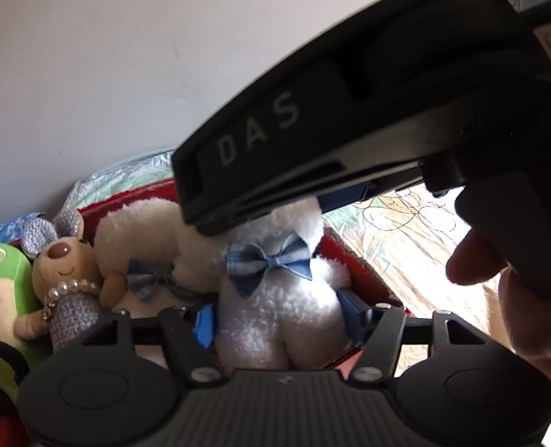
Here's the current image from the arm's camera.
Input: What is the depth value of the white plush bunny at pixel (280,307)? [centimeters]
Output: about 12.3cm
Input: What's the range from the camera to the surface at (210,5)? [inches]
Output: about 15.5in
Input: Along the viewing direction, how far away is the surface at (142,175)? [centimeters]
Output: about 48.9cm
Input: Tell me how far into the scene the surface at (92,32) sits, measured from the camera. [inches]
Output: about 13.4in
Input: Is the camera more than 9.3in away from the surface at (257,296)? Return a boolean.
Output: false
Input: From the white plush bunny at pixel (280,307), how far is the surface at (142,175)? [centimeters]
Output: about 46.8cm
